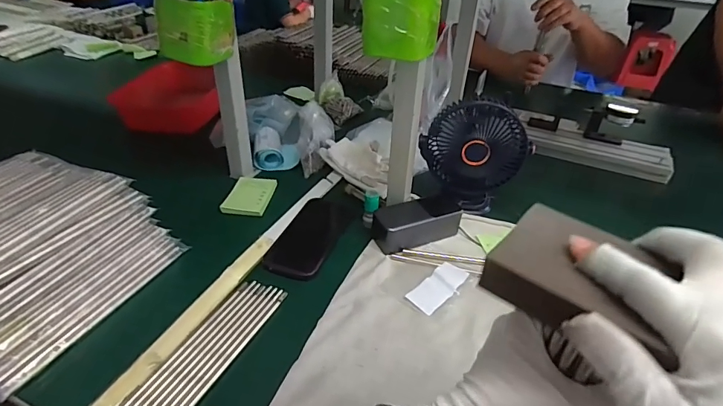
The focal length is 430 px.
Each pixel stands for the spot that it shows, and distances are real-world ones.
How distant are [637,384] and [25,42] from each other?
6.623ft

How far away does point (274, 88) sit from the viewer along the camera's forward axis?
1248 mm

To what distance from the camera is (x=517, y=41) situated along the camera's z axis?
1342mm

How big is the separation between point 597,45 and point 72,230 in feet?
4.187

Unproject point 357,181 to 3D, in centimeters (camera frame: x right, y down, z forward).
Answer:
(-0.7, -3.8, 77.1)

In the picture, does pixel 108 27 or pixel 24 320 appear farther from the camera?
pixel 108 27

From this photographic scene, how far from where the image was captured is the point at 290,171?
31.61 inches

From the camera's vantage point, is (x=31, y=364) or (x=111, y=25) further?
(x=111, y=25)

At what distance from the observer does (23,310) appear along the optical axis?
17.72 inches

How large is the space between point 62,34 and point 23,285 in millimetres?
1533

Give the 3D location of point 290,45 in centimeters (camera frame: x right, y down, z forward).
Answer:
(-19.9, -44.1, 119.5)

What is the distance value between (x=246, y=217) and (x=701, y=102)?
1461 mm

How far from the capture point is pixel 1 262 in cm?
41.8

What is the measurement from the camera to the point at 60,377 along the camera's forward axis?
47.5 centimetres

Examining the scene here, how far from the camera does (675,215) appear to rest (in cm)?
87.5

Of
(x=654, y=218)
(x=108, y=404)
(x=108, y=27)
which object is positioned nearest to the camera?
(x=108, y=404)

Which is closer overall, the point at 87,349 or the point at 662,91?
the point at 87,349

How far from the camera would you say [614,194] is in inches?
38.30

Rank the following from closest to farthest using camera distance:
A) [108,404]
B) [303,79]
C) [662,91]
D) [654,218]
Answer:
[108,404] → [654,218] → [303,79] → [662,91]

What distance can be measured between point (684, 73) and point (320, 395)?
156.7 cm

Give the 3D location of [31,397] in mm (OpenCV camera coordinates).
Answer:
(-349, 206, 451)

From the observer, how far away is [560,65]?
52.65 inches

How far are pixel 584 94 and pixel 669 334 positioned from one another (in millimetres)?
1401
